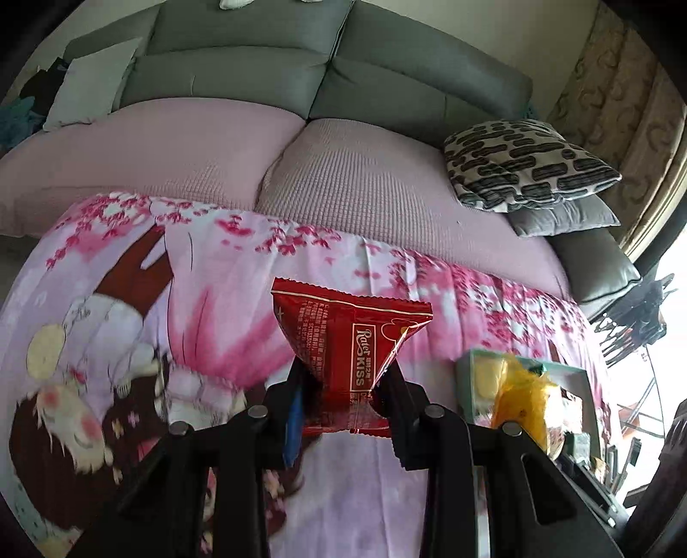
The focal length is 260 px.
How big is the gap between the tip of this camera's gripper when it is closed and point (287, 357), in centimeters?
10.0

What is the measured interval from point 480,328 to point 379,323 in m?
0.255

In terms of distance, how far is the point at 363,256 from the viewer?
0.319 metres

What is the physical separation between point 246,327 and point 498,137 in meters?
0.652

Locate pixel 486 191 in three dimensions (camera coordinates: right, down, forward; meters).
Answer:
(0.296, -0.214, 0.455)

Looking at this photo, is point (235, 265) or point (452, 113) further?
point (452, 113)

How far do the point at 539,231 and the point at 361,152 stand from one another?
446mm

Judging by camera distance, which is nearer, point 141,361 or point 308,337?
point 308,337

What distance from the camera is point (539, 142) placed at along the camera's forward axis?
38.7cm

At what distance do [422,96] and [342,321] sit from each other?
0.876 meters

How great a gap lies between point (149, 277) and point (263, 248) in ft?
0.422

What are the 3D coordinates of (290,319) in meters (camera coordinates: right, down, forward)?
(-0.022, 0.010, 0.110)

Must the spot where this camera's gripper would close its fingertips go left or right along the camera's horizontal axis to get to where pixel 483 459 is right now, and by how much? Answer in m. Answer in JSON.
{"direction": "right", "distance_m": 0.046}

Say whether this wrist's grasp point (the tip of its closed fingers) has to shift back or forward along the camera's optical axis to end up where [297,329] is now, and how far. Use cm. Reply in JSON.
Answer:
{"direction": "back", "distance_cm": 2.3}

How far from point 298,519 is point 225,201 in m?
0.397

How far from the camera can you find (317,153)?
46.4 cm

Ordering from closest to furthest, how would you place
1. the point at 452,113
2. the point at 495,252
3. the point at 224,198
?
the point at 224,198 → the point at 495,252 → the point at 452,113

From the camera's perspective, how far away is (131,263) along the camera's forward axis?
207 millimetres

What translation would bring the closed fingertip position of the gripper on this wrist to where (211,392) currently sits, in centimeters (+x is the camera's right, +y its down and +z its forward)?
(-10.2, 4.1, 4.8)

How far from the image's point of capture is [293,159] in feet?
1.482

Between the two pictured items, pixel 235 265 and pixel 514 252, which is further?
pixel 514 252

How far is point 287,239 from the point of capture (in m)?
0.297

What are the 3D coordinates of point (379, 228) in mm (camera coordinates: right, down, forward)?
(53, -97, 369)

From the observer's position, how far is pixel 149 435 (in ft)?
0.459

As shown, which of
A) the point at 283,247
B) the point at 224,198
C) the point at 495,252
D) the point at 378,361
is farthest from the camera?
the point at 495,252

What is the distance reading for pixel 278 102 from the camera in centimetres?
64.3

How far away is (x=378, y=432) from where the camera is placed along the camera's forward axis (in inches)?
4.26
